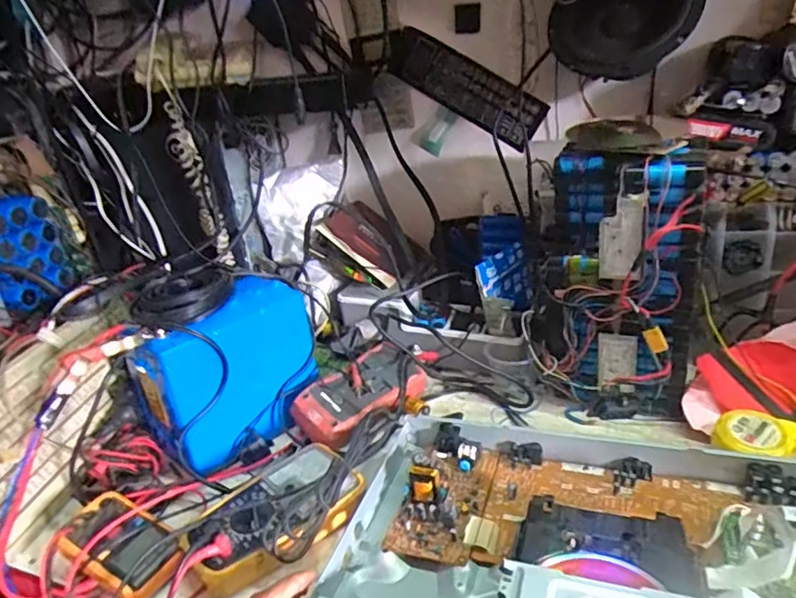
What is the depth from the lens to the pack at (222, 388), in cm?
64.6
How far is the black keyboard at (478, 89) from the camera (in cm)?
78.5
